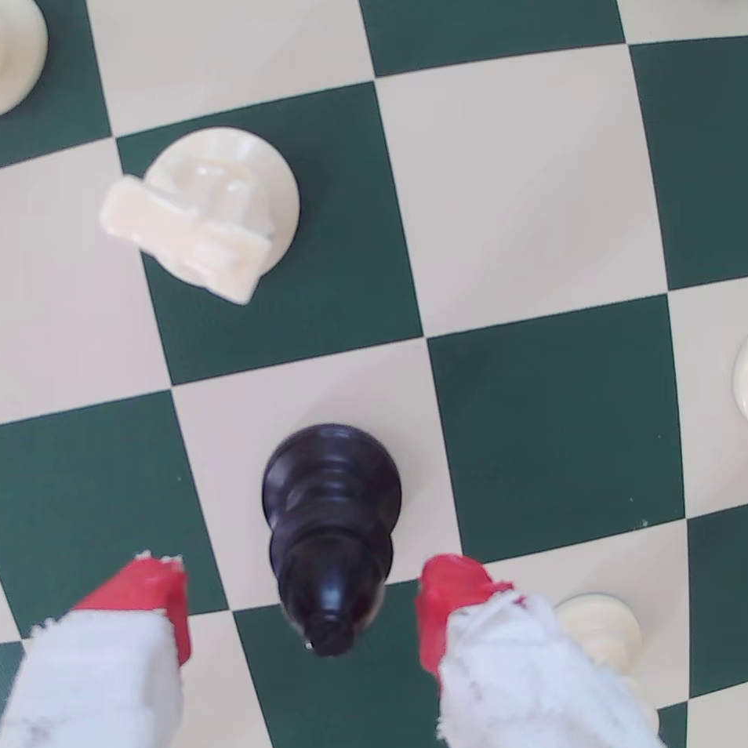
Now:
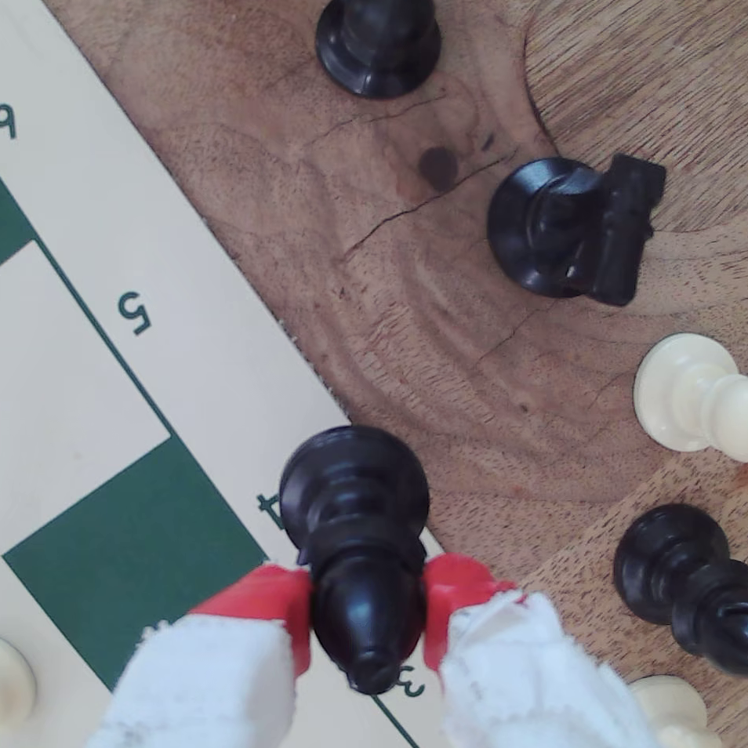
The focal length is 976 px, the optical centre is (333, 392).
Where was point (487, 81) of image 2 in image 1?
out of view
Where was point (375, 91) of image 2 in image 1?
out of view
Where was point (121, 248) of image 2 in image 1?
out of view
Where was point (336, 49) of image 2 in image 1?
out of view
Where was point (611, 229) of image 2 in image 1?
out of view
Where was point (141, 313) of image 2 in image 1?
out of view
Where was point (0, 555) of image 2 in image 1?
out of view
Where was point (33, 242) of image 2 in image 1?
out of view
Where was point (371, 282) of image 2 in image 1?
out of view
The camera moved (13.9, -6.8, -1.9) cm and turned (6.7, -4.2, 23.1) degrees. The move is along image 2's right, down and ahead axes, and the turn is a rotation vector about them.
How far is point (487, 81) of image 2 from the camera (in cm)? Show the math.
In image 1: out of view, so can't triangulate
Depth: about 14.3 cm
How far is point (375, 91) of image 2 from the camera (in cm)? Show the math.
In image 1: out of view, so can't triangulate
Depth: about 13.9 cm
